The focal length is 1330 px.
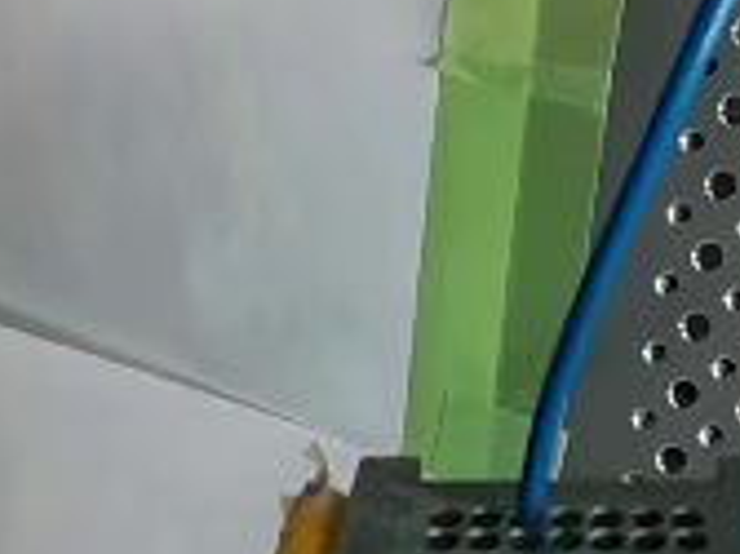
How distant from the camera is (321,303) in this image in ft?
1.366

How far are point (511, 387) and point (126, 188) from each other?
0.144 metres

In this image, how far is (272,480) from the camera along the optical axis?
43.9 centimetres

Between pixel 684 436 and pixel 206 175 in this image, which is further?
pixel 206 175

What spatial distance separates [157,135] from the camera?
43.6 centimetres

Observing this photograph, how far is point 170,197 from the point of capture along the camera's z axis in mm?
437

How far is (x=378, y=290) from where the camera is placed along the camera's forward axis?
0.405 meters

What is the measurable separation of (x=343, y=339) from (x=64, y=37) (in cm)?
13.2

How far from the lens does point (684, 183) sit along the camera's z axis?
0.357m

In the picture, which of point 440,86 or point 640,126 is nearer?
point 640,126

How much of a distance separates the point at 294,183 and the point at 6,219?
0.383ft

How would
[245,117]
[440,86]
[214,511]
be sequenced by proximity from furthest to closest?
[214,511], [245,117], [440,86]

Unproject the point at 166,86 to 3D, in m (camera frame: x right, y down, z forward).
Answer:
(-0.062, -0.059, 0.430)

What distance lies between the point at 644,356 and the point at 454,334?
5.9cm

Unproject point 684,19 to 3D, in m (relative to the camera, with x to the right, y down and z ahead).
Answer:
(0.083, -0.068, 0.350)

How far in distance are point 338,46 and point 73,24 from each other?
96mm

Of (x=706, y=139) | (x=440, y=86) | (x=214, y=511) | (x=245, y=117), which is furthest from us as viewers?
(x=214, y=511)

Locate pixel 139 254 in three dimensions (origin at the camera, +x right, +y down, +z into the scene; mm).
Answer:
(-74, -7, 448)

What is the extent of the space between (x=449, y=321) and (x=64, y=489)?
6.70 inches

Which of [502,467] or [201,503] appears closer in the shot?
[502,467]

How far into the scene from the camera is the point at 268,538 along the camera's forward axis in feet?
1.461

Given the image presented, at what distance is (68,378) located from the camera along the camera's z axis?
18.65 inches

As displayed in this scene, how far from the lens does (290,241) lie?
418 millimetres
